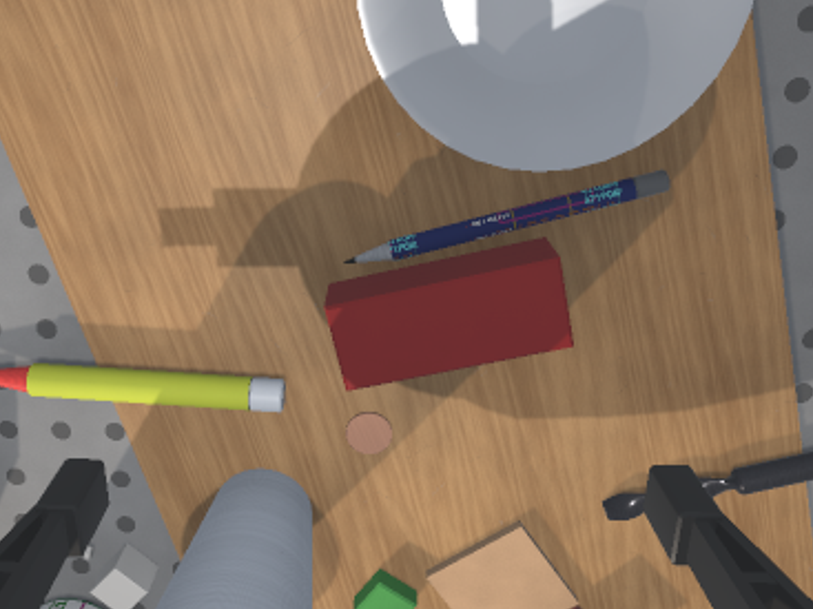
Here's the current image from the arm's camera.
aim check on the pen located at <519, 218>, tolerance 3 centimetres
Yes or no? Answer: no
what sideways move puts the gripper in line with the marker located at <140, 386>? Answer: Compared with the fingertips, the marker located at <140, 386> sits off to the side by 10.1 centimetres left.
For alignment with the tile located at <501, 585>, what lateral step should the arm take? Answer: To line the gripper up with the tile located at <501, 585>, it needs to move 6.7 centimetres right.
